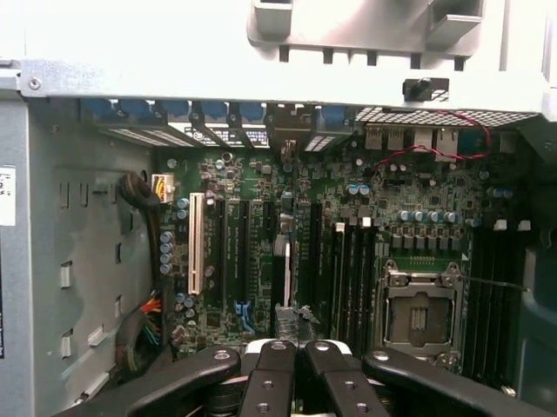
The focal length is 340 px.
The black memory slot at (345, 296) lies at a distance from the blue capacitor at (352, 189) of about 9 cm.
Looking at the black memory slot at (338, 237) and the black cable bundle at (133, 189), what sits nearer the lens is the black cable bundle.
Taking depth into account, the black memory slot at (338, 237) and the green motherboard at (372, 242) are 3 cm apart.
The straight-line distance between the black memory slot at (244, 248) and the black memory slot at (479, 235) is 21 cm.
